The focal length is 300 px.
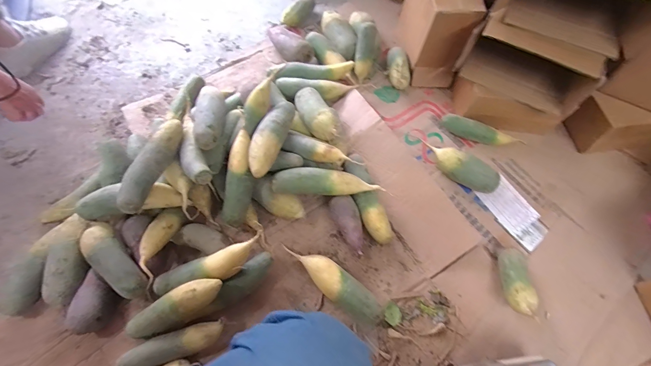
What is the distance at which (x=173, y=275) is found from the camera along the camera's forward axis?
1.976ft

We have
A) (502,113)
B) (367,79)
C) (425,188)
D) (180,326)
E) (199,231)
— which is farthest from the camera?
(367,79)

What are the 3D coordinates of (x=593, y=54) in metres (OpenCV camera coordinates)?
(0.591, -0.282, 0.666)

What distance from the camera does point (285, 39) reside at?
88.4 cm

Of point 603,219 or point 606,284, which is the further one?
point 603,219

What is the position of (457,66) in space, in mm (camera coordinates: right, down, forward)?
(347, -305, 791)

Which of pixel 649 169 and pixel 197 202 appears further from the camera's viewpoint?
pixel 649 169

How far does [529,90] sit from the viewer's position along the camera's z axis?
0.797 meters

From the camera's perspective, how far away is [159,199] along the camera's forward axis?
63.5 centimetres

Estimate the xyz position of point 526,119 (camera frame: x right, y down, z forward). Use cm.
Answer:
(55.4, -17.5, 83.0)

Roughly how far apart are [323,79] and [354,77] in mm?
109

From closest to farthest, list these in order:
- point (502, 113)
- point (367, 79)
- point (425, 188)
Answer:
point (425, 188)
point (502, 113)
point (367, 79)

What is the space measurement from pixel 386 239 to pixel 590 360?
0.489 metres

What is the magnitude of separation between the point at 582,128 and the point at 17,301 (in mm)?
1390

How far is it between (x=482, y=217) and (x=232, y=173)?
0.614 metres

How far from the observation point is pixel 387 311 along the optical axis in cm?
66.0

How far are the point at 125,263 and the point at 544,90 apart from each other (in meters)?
1.077

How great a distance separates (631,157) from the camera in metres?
0.849

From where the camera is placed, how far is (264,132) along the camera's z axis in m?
0.647

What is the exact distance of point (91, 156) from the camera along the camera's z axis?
77.1 cm

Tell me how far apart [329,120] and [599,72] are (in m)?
0.584

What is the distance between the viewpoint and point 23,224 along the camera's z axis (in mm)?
693

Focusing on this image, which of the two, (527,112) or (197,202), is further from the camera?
(527,112)
